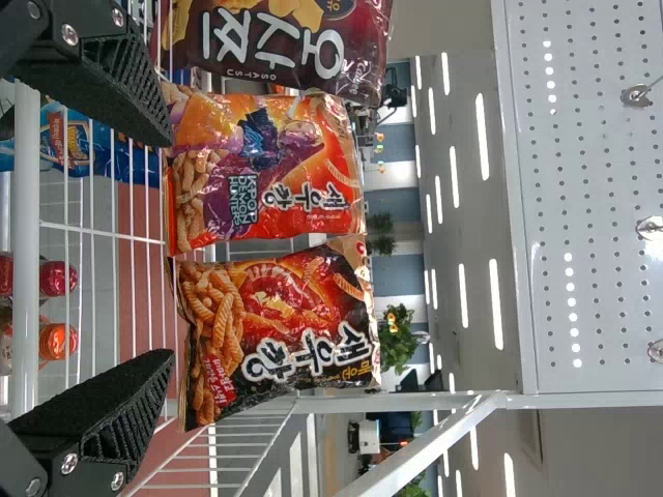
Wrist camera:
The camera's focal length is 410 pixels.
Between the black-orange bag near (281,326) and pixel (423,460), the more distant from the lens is the black-orange bag near (281,326).
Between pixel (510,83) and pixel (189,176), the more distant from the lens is pixel (510,83).
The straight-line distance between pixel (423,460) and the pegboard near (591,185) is 34 centimetres.
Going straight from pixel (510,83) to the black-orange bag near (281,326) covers 36 centimetres.
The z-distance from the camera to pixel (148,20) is 43 centimetres.
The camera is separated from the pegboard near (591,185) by 44 centimetres.
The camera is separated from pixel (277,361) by 39 centimetres.
